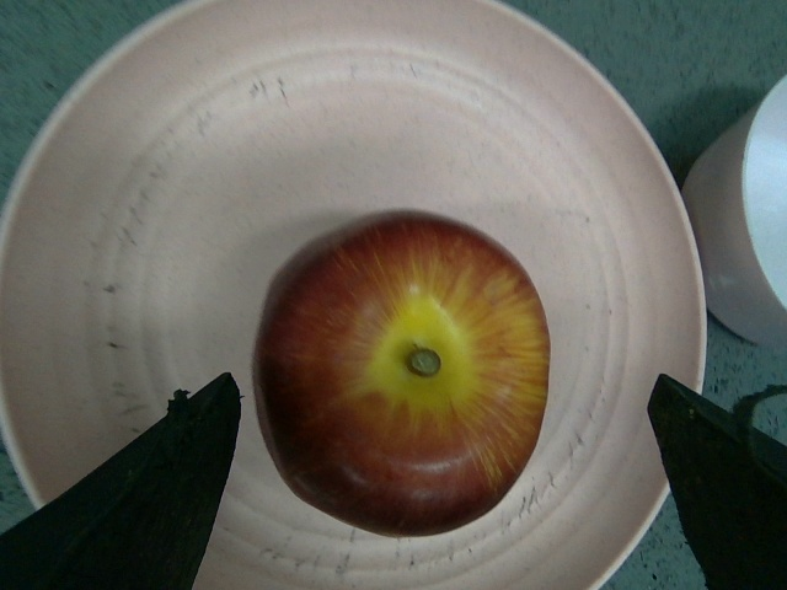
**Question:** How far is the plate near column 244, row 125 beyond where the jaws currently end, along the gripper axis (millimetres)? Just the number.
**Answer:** 101

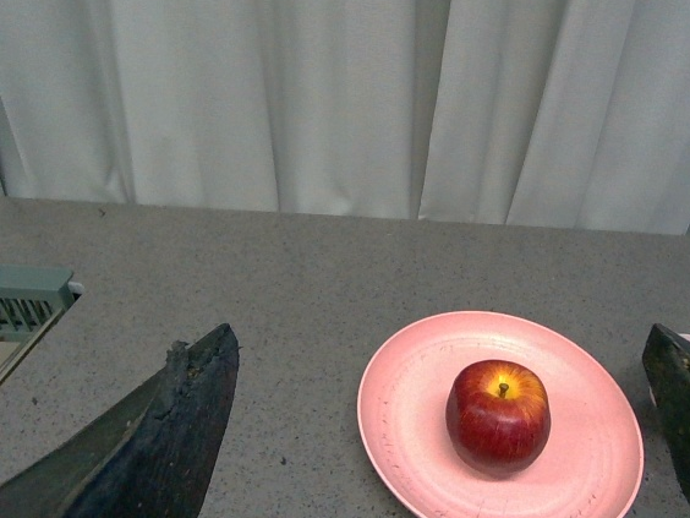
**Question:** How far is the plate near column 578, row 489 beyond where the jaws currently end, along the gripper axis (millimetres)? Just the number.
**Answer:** 149

